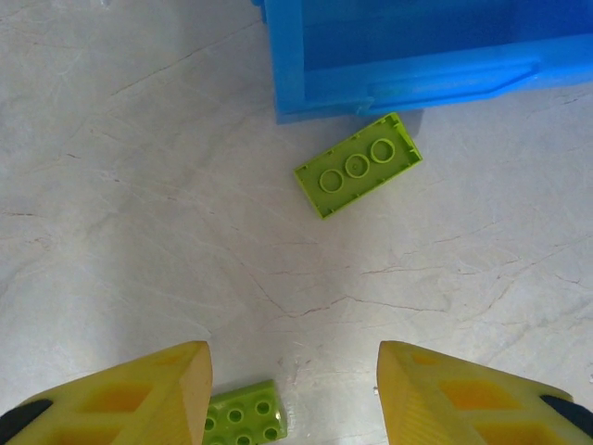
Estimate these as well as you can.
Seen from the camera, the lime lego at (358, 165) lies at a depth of 20.0cm.
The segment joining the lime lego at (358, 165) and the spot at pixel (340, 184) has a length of 1.4cm.
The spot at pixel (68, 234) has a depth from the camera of 20.4cm.
